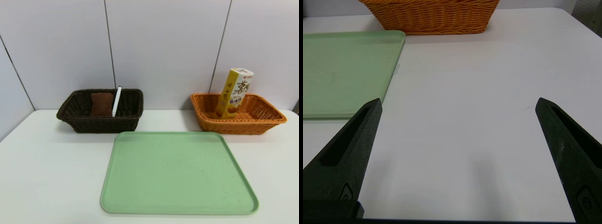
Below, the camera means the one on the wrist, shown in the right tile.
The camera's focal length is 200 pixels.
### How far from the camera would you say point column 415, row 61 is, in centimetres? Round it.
37

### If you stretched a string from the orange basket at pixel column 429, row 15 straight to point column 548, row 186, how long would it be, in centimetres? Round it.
37

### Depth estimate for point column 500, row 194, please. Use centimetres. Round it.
19

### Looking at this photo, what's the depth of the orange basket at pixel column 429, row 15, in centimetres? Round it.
41

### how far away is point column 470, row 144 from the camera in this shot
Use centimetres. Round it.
23

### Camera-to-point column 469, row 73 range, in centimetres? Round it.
33

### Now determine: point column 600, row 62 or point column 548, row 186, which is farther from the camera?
point column 600, row 62

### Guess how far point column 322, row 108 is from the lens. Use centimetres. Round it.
27

